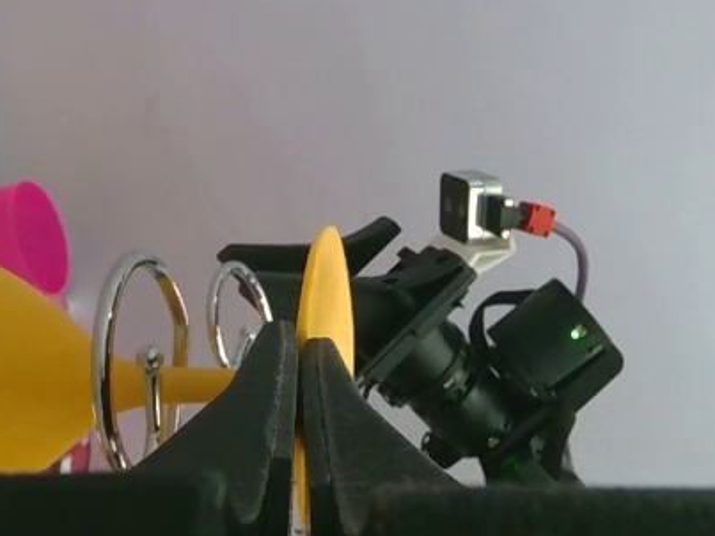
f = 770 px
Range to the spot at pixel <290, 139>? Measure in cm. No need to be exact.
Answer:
77 centimeters
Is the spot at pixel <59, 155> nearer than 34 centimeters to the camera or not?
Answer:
no
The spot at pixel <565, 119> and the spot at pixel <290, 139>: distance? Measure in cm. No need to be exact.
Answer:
27 centimeters
